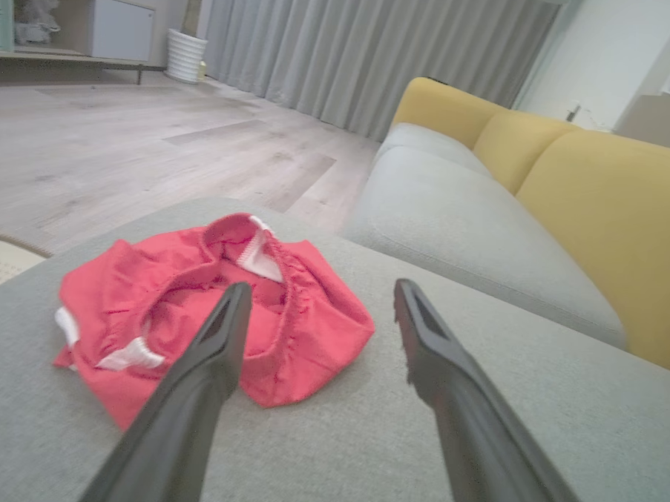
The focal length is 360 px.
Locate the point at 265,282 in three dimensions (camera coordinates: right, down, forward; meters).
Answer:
(-0.058, 0.026, 0.301)

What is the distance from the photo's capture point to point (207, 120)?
2.25 m

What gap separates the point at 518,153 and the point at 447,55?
2104 mm

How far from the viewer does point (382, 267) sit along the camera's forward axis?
0.46 metres

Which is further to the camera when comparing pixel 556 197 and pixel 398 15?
pixel 398 15

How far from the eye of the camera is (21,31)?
5.640ft

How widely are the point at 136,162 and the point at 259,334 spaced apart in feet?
4.58

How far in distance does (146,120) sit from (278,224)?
177.6 cm

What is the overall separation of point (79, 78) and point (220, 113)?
2.845 ft

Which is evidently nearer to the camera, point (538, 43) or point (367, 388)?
point (367, 388)

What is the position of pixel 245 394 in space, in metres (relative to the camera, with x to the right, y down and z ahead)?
(-0.058, 0.094, 0.232)

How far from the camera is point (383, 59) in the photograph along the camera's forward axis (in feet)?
11.38

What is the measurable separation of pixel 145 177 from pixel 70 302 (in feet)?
4.03

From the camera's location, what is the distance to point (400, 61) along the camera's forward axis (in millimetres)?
3450

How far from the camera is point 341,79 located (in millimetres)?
3572

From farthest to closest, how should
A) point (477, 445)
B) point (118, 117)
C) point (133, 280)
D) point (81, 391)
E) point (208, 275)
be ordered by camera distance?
point (118, 117) → point (208, 275) → point (133, 280) → point (81, 391) → point (477, 445)

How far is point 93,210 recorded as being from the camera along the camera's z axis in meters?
1.01

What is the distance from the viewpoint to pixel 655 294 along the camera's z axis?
0.71 metres

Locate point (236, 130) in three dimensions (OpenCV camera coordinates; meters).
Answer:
(-0.626, -0.768, 2.292)

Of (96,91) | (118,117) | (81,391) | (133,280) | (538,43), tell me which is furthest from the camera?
(538,43)

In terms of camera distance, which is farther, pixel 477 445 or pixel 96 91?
pixel 96 91

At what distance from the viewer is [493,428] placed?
6.3 centimetres

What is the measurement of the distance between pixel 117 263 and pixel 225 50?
407.9 cm
